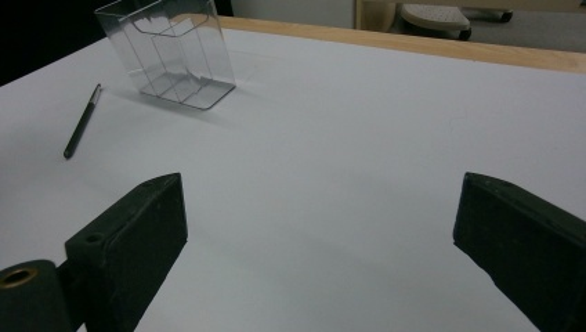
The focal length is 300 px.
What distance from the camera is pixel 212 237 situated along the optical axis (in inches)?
8.70

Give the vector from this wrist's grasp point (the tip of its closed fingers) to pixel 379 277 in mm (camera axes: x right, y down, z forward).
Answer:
(45, 63, 74)

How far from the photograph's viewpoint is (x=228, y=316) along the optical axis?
0.591 feet

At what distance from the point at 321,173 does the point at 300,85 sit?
0.146 m

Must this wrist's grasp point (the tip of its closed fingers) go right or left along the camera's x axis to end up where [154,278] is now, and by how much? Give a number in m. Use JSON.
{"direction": "left", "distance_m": 0.042}

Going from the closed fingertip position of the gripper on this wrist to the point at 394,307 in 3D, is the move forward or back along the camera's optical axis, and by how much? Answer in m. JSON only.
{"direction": "forward", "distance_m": 0.060}

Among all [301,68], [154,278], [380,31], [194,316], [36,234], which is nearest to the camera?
[154,278]

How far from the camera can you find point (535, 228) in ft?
0.218

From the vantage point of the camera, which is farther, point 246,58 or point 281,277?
point 246,58

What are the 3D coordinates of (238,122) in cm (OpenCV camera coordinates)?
(-5.7, -4.6, 31.9)

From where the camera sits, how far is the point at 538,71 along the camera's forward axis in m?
0.319

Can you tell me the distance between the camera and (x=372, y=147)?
0.881 feet

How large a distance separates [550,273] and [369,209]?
0.159 m

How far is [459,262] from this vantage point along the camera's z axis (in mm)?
186

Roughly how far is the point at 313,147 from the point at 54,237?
0.225m

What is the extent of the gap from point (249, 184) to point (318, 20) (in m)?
1.463

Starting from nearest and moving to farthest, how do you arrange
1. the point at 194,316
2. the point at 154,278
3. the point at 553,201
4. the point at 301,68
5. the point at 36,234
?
the point at 154,278, the point at 194,316, the point at 553,201, the point at 36,234, the point at 301,68

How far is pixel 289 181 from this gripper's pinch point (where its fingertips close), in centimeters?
13.9

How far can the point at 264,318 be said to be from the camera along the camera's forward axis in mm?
177

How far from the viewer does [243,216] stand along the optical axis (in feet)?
0.758

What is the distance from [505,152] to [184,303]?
26.8cm

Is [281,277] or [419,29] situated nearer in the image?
[281,277]

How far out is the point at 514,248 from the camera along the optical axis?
72mm

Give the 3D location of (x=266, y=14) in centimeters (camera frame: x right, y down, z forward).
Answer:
(-13.8, -78.9, 156.4)

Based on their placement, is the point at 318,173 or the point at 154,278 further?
the point at 318,173

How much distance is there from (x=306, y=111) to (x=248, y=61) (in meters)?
0.152

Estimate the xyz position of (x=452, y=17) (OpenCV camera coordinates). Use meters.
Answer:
(0.865, -0.802, 1.612)
